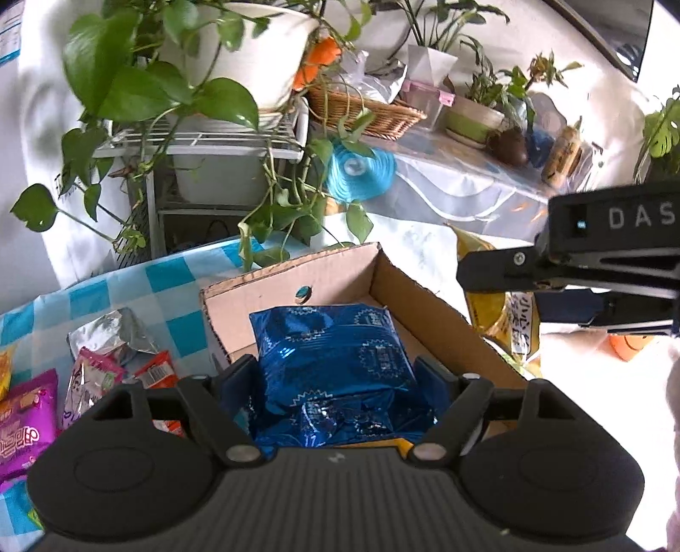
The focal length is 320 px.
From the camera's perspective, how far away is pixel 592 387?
72.0 cm

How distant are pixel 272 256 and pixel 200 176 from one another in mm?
293

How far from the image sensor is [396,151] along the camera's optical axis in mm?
421

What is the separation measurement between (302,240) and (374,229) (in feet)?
0.364

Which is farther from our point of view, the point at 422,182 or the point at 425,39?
the point at 425,39

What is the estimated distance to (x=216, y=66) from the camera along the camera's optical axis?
220 millimetres

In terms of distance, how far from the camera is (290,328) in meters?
0.125

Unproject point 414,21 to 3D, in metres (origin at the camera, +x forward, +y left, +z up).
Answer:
(0.483, -0.167, 0.564)

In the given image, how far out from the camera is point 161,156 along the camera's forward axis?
9.85 inches

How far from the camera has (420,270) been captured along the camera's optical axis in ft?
1.842

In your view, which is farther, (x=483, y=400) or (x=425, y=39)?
(x=425, y=39)

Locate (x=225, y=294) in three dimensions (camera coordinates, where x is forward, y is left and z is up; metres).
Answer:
(0.225, 0.082, -0.006)

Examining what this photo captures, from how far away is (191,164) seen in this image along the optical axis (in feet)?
1.687

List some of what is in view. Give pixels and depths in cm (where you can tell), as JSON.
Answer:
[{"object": "shiny blue snack packet", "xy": [332, 353], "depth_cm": 11.7}, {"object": "open cardboard box", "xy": [340, 272], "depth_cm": 30.8}, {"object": "blue checked cloth", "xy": [170, 276], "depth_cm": 35.5}, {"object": "waffle packet", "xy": [502, 314], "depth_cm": 11.5}, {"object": "trailing plant", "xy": [231, 101], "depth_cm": 22.1}, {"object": "purple packet", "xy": [26, 421]}]

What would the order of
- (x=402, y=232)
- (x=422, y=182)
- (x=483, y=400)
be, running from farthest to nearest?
(x=402, y=232) → (x=422, y=182) → (x=483, y=400)

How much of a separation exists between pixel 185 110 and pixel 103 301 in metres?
0.232

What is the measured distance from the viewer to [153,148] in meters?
0.249

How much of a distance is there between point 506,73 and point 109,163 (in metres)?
0.797
